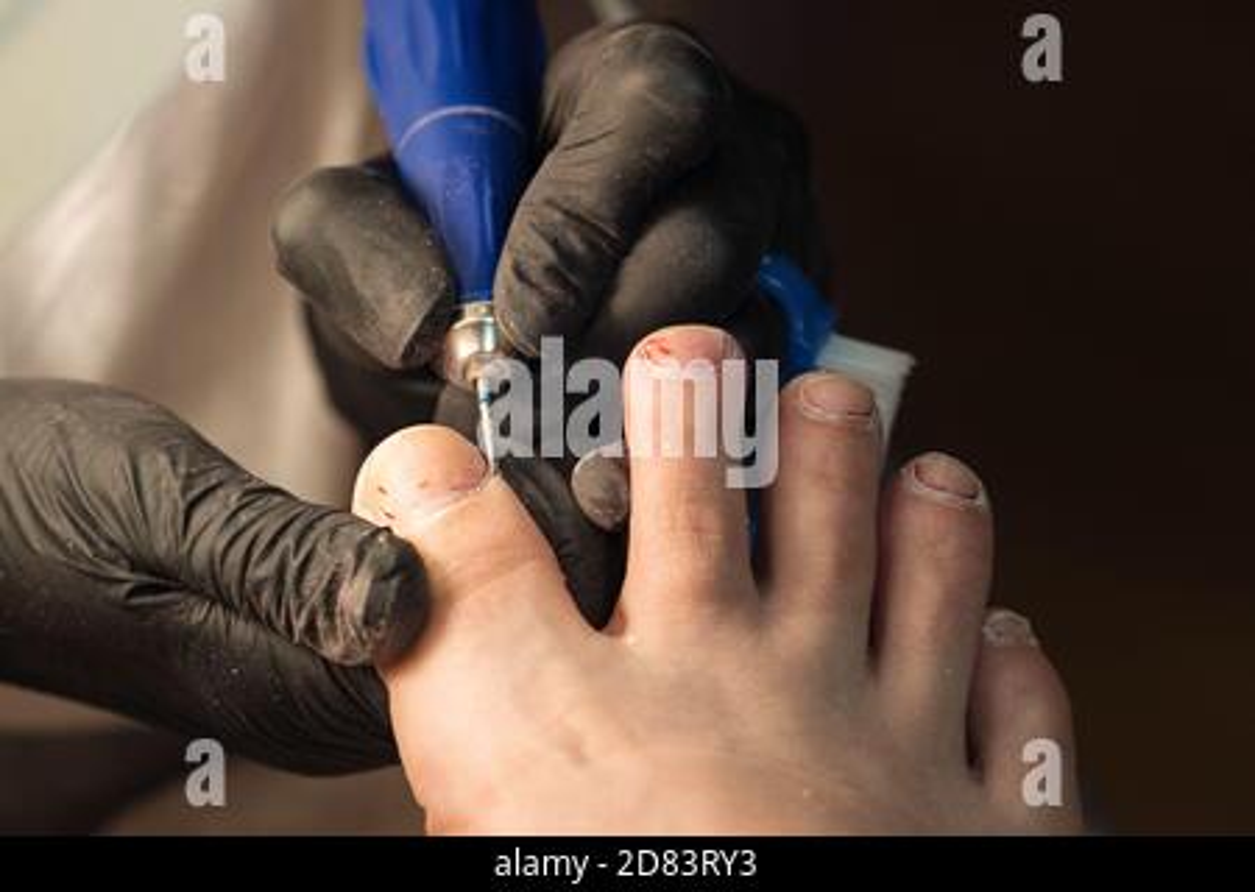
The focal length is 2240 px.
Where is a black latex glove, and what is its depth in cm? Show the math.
Pixel: (575, 229)
Endpoints: (313, 319), (804, 140)
Size in pixels = √((804 − 313)² + (319 − 140)²) = 523 px
True size ≈ 8.5 cm
Depth = focal length × true size ÷ size in pixels = 2240 × 8.5 ÷ 523 = 36.4 cm
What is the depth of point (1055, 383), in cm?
47.7
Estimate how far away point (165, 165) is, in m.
0.478
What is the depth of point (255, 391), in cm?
46.4
